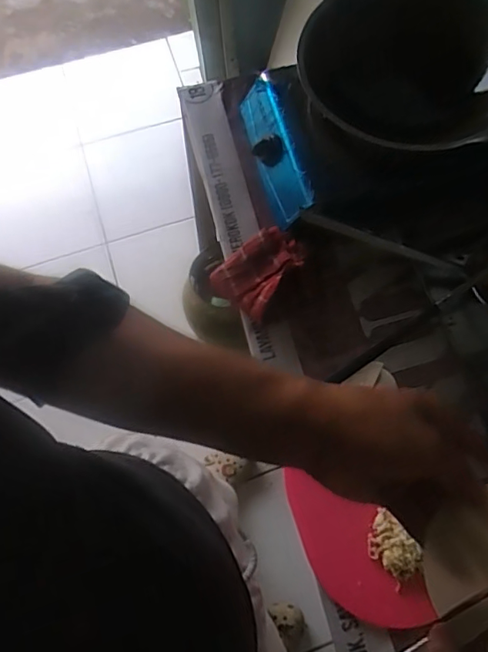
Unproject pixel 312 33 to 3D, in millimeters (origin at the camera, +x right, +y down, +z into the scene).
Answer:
(103, -442, 758)

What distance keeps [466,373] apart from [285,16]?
129.7cm

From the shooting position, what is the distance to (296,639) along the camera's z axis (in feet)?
4.098

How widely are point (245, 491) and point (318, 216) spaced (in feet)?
2.801

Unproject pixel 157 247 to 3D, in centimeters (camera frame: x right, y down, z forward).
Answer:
(-28.2, -25.9, 170.9)

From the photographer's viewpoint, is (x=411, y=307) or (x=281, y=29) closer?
(x=411, y=307)

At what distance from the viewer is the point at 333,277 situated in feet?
2.659

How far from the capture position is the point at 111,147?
1.898 meters

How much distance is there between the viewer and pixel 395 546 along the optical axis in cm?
68.4

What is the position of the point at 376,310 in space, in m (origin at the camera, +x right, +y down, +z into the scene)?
(0.210, -0.025, 0.819)

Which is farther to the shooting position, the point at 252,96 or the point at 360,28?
the point at 252,96

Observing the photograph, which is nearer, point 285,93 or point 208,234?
point 285,93

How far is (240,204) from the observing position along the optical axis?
88.1cm

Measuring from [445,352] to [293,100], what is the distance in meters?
0.458

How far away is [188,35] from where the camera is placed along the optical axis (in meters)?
1.894

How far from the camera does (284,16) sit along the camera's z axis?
1545 millimetres

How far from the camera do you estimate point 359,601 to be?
67.6cm

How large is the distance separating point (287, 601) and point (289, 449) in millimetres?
1128

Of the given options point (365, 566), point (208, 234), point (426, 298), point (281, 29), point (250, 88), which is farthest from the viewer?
point (281, 29)

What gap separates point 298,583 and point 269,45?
5.190 feet

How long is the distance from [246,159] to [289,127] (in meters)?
0.093

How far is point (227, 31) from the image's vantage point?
166.2cm

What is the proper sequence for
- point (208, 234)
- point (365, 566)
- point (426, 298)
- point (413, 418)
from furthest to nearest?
point (208, 234) > point (426, 298) > point (365, 566) > point (413, 418)
